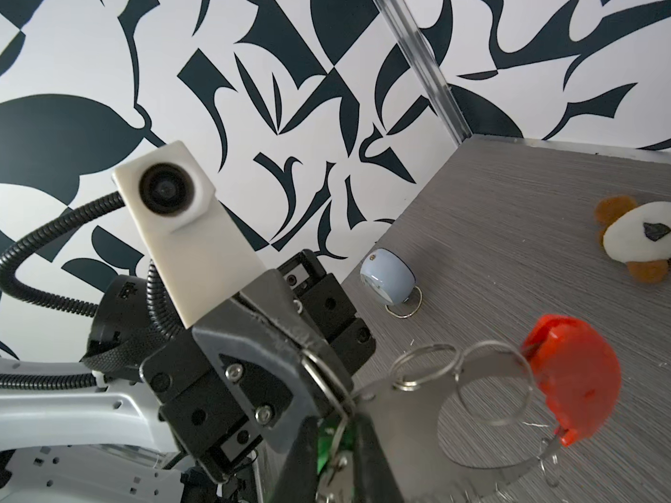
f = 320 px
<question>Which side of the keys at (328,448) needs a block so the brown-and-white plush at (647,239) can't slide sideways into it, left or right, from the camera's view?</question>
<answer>Right</answer>
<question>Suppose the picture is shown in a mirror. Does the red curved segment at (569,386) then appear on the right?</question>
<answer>No</answer>
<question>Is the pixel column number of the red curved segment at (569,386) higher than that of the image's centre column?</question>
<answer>Yes</answer>
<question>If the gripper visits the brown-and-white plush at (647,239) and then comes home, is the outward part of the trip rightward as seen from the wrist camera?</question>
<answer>Yes</answer>
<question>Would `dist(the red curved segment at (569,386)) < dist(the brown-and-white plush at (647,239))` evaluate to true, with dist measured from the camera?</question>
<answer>Yes</answer>
